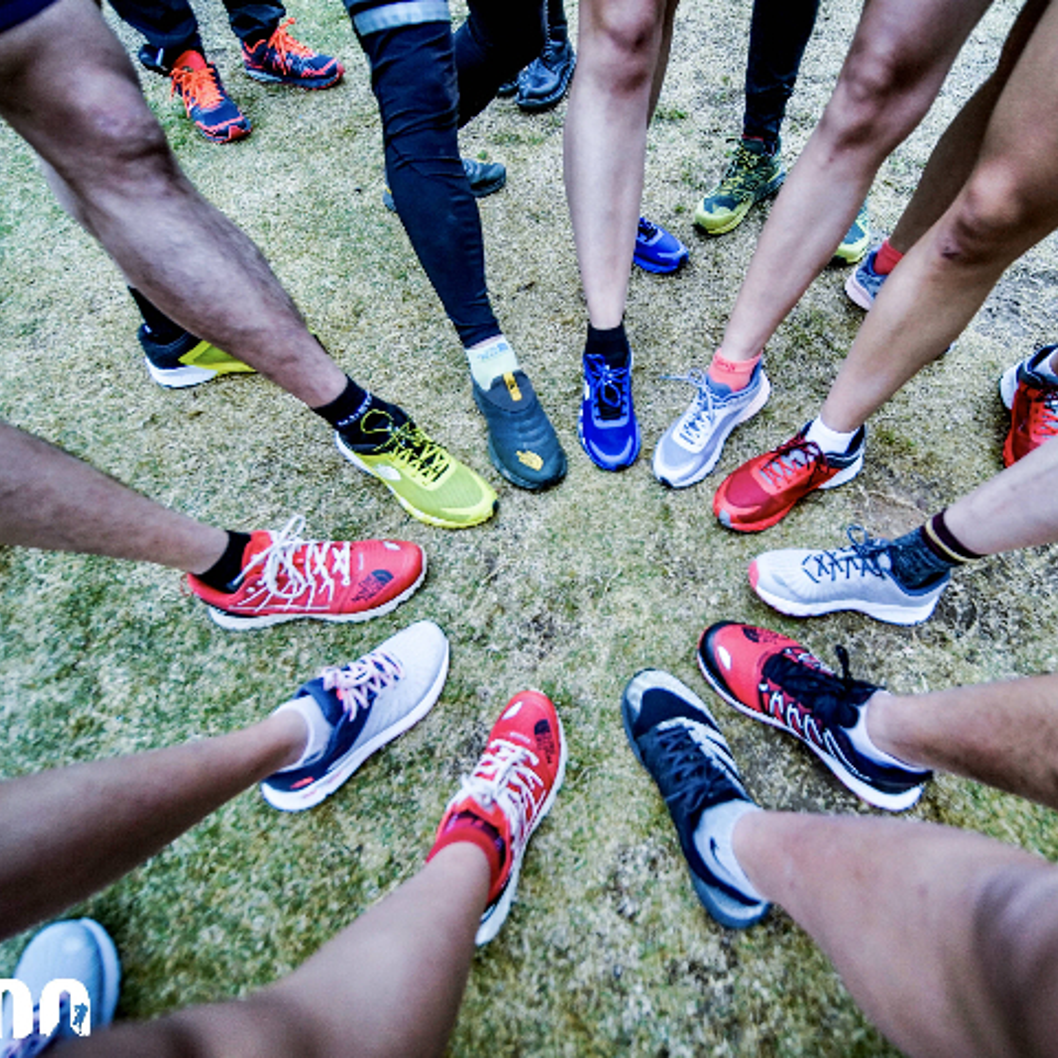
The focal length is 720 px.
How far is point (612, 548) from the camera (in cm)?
102.3
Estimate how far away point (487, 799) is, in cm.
77.7
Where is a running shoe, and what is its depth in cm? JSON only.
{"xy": [689, 781], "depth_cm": 81.1}
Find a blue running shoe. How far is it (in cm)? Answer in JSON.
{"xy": [608, 414], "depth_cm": 107.4}
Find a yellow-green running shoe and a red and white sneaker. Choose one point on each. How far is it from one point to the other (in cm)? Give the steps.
Yellow-green running shoe: pixel (425, 478), depth ≈ 101.0 cm
Red and white sneaker: pixel (509, 797), depth ≈ 78.8 cm
Gap across the image ≈ 39.8 cm
Depth gap = 101.0 − 78.8 = 22.2 cm
Straight-line distance = √(gap across the image² + depth gap²) = √(39.8² + 22.2²) = 45.6 cm
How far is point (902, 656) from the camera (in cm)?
94.4
